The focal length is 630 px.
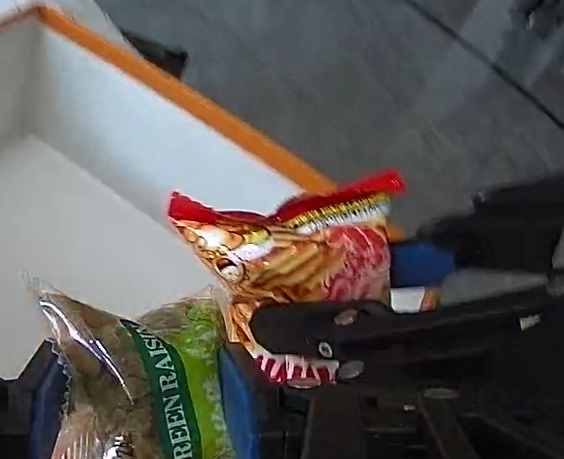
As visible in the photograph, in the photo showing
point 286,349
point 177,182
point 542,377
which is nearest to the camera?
point 542,377

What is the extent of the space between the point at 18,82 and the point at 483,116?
56.13 inches

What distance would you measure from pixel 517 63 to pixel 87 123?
187.5 centimetres

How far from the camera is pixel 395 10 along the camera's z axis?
1806 millimetres

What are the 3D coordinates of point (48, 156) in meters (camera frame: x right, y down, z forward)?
(-0.162, -0.051, 0.415)

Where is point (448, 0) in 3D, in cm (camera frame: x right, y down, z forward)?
(61.2, -78.1, 206.0)

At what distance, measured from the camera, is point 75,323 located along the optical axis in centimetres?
12.4

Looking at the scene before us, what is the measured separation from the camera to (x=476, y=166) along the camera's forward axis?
55.95 inches

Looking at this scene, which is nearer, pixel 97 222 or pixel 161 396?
pixel 161 396

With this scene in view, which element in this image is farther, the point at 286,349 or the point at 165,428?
the point at 286,349

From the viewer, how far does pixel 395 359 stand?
0.161 m

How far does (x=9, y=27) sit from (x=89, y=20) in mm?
255

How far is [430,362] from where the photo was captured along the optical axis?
0.493 ft

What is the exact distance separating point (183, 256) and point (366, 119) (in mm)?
1010

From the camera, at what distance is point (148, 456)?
0.418ft

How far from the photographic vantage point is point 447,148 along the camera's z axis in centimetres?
141.6

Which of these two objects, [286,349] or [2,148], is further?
[2,148]

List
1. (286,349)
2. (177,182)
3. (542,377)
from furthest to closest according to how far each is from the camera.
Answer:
(177,182), (286,349), (542,377)

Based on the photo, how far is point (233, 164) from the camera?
0.370 m

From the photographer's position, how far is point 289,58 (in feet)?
4.564

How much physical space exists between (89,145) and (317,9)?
4.364ft

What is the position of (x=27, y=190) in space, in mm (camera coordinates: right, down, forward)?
(-167, -25, 391)

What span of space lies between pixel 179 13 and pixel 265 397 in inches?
53.14
